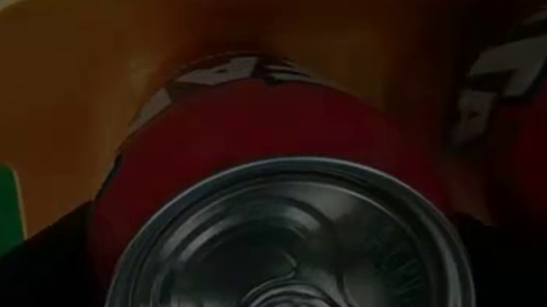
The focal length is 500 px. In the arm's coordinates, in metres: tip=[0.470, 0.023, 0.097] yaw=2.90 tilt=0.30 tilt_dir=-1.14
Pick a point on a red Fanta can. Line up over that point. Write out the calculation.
Red Fanta can: at (285, 304)
Spot straight below the gripper: (251, 221)
Gap right in the picture ≈ 0.008 m
Gap up in the picture ≈ -0.002 m
Picture right, in the arm's axes = (cos(yaw), sin(yaw)) = (cos(2.90), sin(2.90)) = (-0.971, 0.239)
Picture up, in the arm's axes = (-sin(yaw), cos(yaw)) = (-0.239, -0.971)
Move = gap right × picture right + gap up × picture up = 0.008 × (-0.971, 0.239) + (-0.002) × (-0.239, -0.971) = (-0.007, 0.004) m
Goal = tip + move = (0.470, 0.023) + (-0.007, 0.004) = (0.463, 0.027) m
Length of the move = √((-0.007)² + 0.004²) = 0.008 m
Lined up before moving (within 0.02 m)? 0.008 < 0.02, so yes
